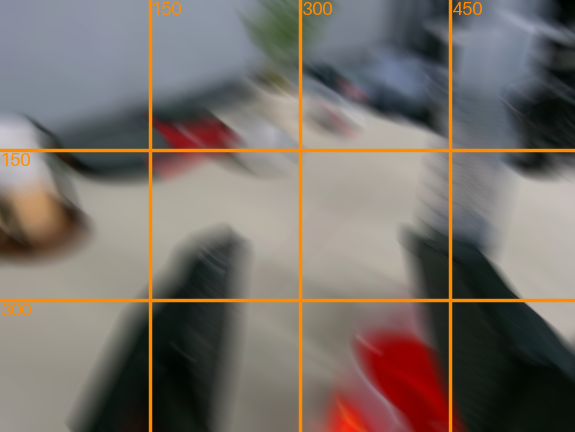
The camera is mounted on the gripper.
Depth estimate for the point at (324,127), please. 746 millimetres
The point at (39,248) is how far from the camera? 390 millimetres
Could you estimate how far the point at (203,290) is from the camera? 68 millimetres
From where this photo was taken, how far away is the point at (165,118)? 662 millimetres
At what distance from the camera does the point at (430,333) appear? 88 millimetres
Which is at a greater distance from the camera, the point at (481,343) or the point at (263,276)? the point at (263,276)
